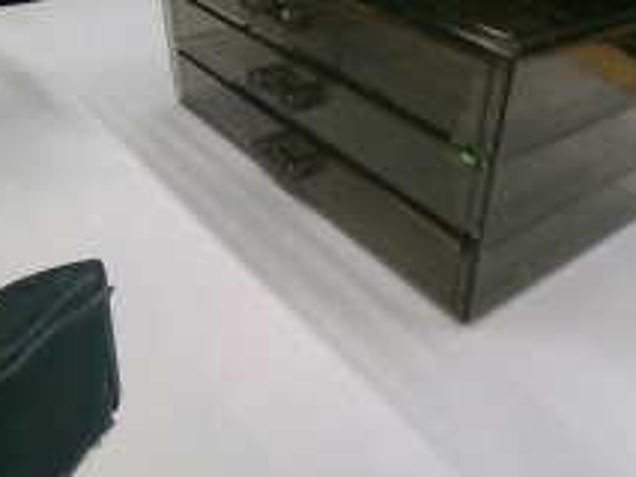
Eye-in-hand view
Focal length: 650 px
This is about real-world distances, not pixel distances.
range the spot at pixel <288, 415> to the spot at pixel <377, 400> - 3.0 cm
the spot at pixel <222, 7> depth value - 30.4 cm
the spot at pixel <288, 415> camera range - 20.8 cm
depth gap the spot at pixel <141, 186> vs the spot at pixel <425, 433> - 11.5 cm
